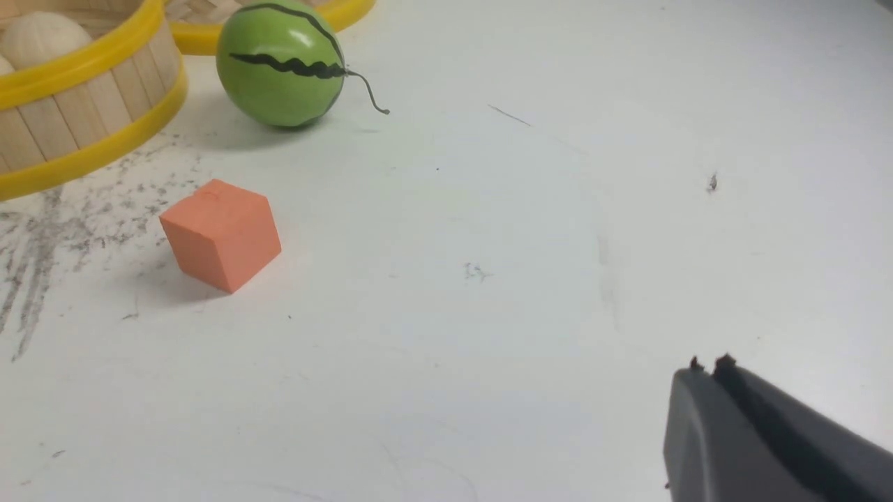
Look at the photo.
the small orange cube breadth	5.5cm
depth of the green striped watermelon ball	36.3cm
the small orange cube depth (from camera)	28.5cm
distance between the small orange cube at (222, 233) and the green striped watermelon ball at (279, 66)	12.6cm
